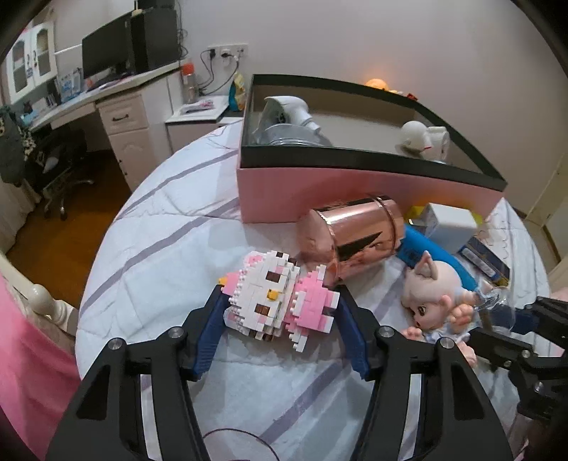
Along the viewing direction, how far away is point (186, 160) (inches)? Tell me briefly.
Close to 7.8 inches.
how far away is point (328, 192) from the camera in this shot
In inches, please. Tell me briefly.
Somewhere near 5.3 inches.
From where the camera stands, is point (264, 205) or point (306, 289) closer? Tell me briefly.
Point (306, 289).
